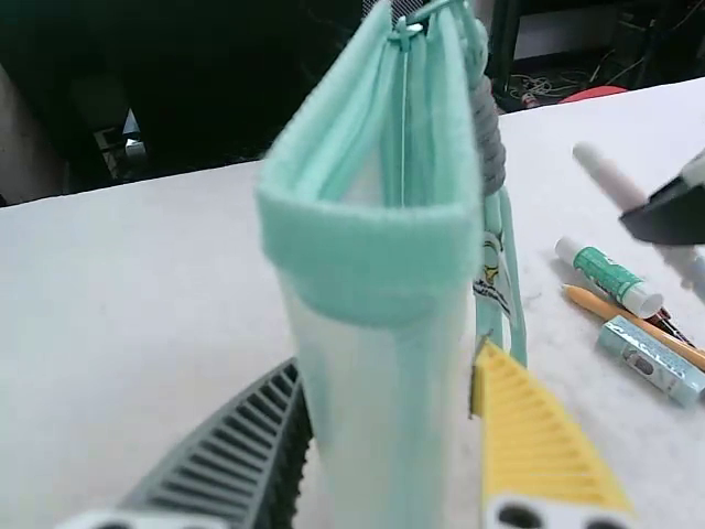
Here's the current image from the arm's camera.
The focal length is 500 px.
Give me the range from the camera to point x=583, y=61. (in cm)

243.5 cm

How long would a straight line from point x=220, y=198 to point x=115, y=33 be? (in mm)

326 mm

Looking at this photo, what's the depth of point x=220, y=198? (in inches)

18.5 in

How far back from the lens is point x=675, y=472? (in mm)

254 mm

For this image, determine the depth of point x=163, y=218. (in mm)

453 mm

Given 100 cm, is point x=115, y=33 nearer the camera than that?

Yes

